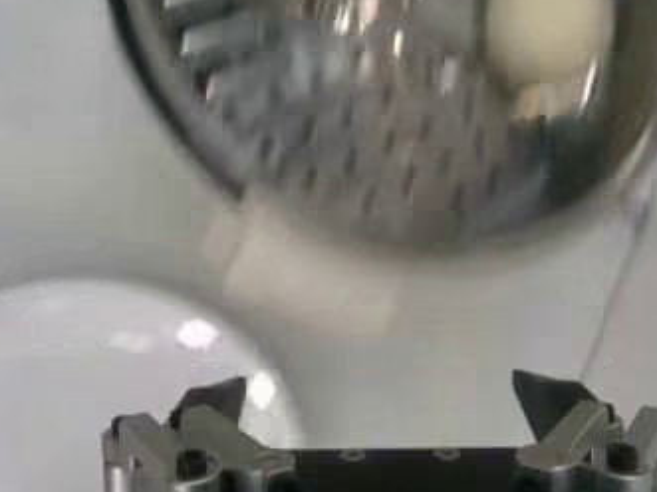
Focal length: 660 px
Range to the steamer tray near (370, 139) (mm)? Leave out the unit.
346
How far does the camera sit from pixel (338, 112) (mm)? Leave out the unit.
340
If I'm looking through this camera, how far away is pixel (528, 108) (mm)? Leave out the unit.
363
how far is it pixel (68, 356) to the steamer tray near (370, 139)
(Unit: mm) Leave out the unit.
247
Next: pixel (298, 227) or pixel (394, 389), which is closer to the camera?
pixel (298, 227)
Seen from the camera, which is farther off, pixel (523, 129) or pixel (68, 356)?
pixel (68, 356)
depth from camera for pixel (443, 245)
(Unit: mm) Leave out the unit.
319
